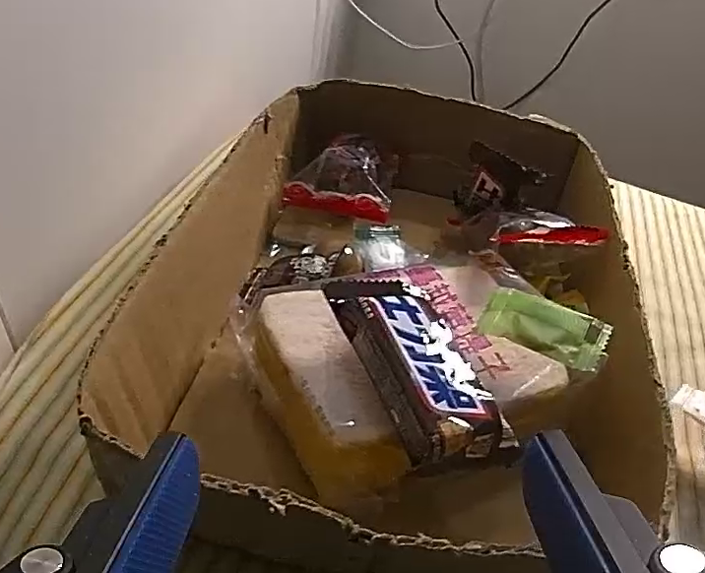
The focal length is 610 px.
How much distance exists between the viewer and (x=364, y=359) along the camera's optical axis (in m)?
0.194

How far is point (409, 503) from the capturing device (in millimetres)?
203

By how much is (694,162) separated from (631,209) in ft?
1.376

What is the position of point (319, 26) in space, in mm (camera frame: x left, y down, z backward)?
(35, -274, -595)

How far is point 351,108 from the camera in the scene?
13.55 inches

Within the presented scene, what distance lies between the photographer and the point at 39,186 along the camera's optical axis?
25.0cm

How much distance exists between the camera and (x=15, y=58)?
0.681 ft

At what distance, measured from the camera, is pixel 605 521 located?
0.271 feet

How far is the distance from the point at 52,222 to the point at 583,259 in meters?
0.256

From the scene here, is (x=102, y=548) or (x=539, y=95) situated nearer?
(x=102, y=548)

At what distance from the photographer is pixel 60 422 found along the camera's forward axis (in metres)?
0.216

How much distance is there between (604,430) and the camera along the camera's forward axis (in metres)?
0.204

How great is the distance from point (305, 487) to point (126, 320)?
8.3cm

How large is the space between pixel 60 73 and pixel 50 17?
1.12 inches

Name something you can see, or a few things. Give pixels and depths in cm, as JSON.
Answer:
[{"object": "pale green packet", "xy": [546, 325], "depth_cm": 20.2}, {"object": "wrapped sponge cake", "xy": [335, 389], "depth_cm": 19.4}, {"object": "chocolate bar", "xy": [433, 379], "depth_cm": 17.5}]

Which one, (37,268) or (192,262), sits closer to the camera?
(192,262)

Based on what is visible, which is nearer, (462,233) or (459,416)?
(459,416)

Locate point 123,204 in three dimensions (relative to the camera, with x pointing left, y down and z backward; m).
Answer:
(0.132, -0.047, -0.331)
